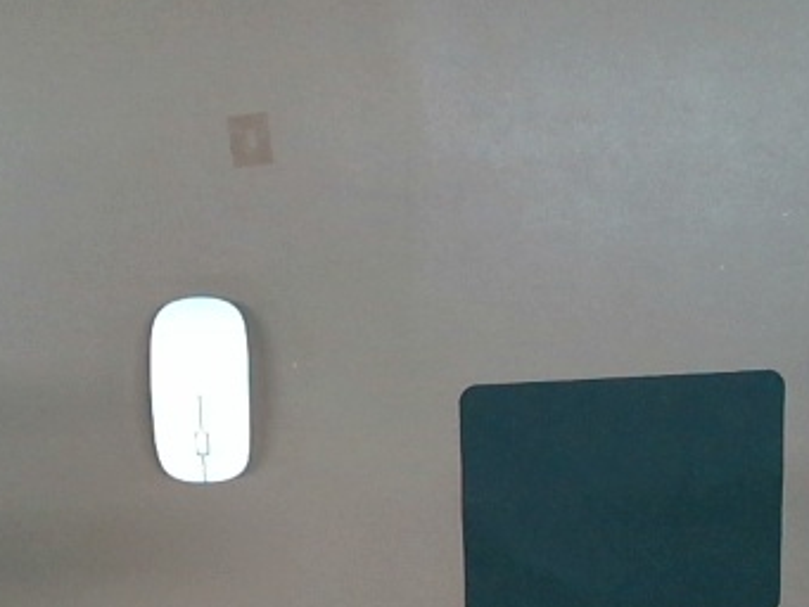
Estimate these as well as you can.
[request] Determine the physical width of the mouse @ (200, 356).
[reply] Roughly 2.3 inches.
[request] How big is the mouse @ (200, 356) along its longest side?
[reply] Roughly 4.4 inches.
[request] i need the depth for the mouse @ (200, 356)
[reply] Roughly 21.5 inches.
